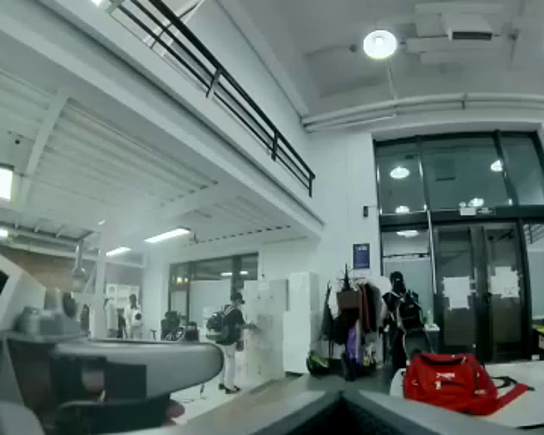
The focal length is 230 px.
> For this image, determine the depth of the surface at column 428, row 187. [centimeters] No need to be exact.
366
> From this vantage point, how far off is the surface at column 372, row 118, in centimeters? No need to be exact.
408
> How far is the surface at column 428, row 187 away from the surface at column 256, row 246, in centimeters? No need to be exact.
357
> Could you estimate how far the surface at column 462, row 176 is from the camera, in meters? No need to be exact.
3.37
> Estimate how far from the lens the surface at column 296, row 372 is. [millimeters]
3017
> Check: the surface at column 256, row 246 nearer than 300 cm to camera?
No.
